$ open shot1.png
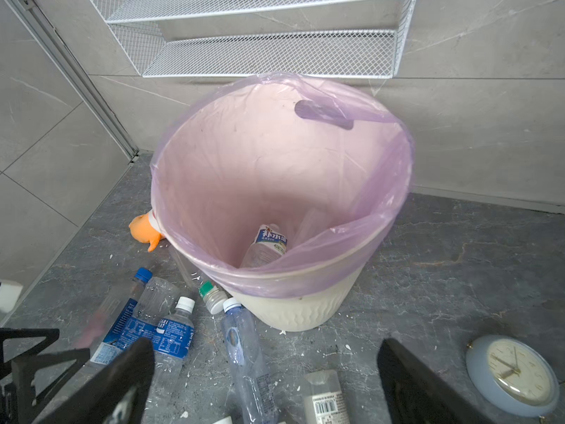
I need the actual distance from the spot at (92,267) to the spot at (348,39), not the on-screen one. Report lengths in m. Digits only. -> 0.693
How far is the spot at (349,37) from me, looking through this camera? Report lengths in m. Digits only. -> 0.370
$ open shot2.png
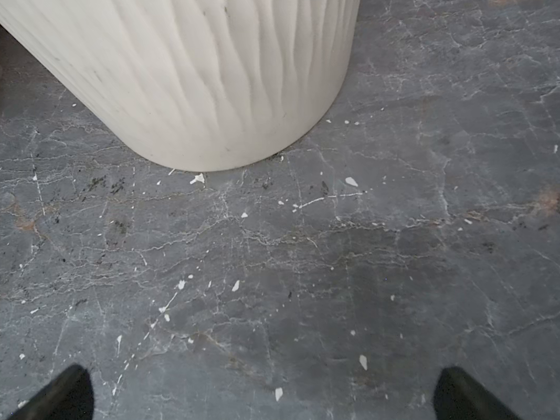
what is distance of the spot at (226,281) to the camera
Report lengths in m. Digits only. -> 0.231
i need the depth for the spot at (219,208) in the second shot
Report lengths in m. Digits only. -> 0.250
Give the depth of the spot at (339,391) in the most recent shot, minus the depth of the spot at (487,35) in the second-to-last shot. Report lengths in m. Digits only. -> -0.147
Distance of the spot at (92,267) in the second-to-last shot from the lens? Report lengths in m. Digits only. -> 0.543
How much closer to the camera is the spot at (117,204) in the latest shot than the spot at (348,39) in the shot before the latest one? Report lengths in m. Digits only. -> 0.108
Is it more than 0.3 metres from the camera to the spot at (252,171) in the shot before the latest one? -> yes
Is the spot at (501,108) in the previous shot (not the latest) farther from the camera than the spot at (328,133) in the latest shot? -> yes
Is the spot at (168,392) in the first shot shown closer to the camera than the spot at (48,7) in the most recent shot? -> no
